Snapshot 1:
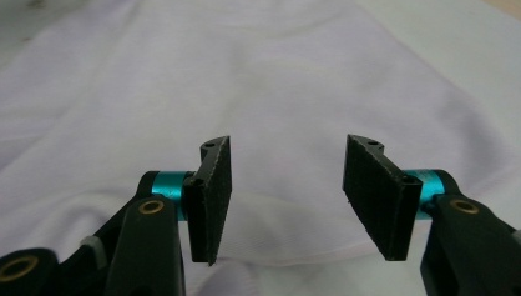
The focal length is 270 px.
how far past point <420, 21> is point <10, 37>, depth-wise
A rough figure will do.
36 millimetres

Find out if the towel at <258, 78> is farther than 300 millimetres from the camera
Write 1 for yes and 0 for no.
0

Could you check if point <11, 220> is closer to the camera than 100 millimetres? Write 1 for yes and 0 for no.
0

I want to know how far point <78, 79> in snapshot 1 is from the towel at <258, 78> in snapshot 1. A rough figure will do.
162 millimetres

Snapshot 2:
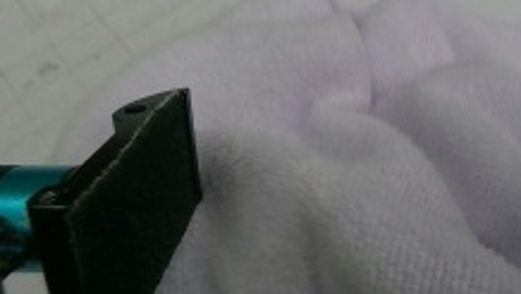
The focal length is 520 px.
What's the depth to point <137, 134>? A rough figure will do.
85 millimetres

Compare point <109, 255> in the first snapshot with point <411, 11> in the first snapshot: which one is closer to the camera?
Point <109, 255> in the first snapshot

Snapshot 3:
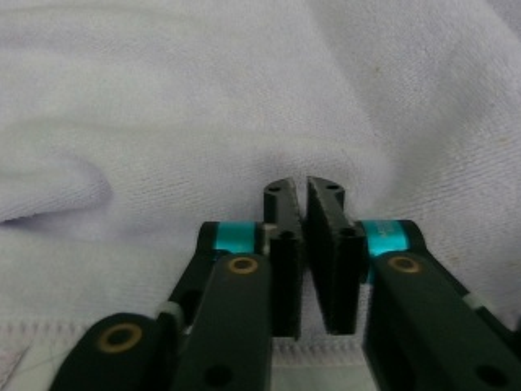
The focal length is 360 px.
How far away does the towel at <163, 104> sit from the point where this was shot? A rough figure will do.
172 millimetres

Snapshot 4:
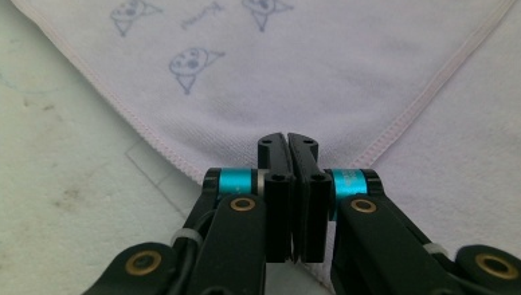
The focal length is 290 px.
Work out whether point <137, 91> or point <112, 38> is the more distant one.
Point <112, 38>

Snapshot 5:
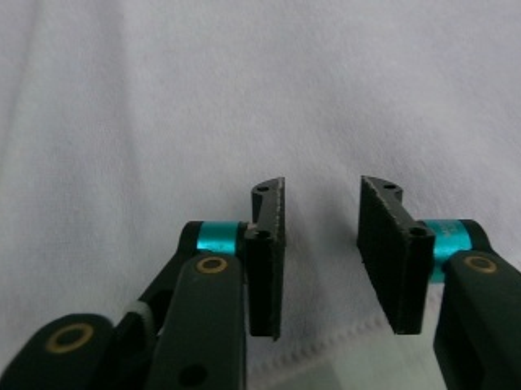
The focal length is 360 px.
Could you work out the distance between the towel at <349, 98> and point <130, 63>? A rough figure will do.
112 millimetres

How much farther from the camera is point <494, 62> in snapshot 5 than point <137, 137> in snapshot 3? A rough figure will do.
26 millimetres

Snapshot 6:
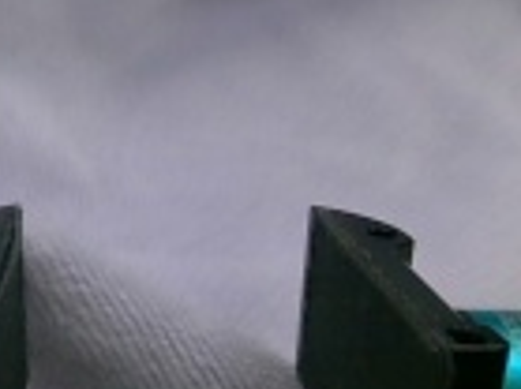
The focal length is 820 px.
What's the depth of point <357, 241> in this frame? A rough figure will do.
99 millimetres

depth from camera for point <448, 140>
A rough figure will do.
203 millimetres

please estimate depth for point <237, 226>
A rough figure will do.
178 millimetres

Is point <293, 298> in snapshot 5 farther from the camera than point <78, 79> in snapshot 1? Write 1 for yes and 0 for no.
0

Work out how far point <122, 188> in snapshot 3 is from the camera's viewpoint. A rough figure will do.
151 millimetres

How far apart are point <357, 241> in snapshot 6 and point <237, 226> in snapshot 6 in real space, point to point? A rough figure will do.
81 millimetres

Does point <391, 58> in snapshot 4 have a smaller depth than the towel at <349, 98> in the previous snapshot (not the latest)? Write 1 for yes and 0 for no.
1

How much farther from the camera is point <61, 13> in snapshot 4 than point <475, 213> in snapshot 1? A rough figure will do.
113 millimetres

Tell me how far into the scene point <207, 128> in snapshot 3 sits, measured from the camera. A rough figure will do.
167 millimetres

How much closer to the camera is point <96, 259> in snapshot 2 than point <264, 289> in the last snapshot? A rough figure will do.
97 millimetres

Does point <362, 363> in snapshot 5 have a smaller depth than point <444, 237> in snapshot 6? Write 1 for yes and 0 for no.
1

